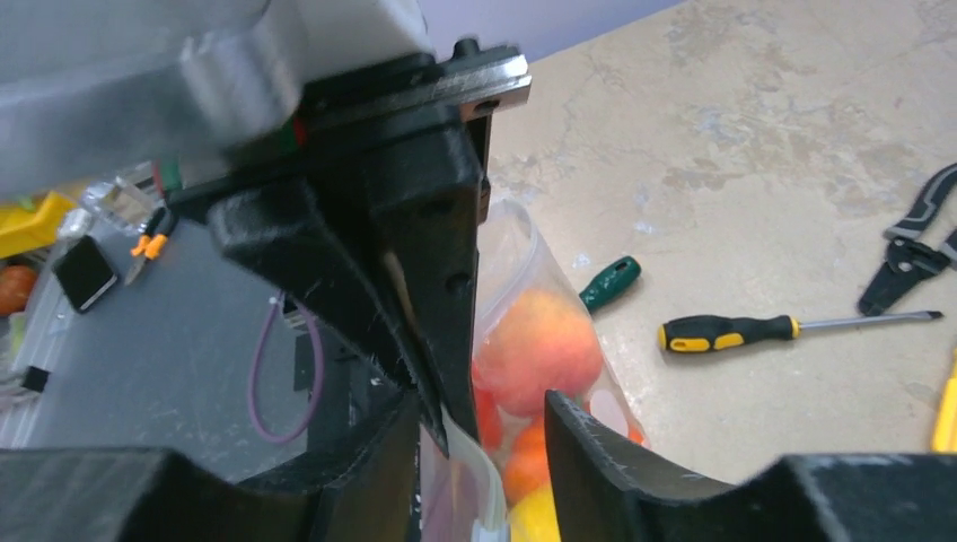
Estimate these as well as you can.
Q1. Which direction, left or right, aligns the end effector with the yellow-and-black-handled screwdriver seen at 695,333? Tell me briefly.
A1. To center on the yellow-and-black-handled screwdriver seen at 695,333, the arm must translate right.

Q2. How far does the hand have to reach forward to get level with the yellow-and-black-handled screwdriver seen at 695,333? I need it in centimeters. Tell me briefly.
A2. The gripper's remaining advance to be level with the yellow-and-black-handled screwdriver seen at 695,333 is 16.8cm.

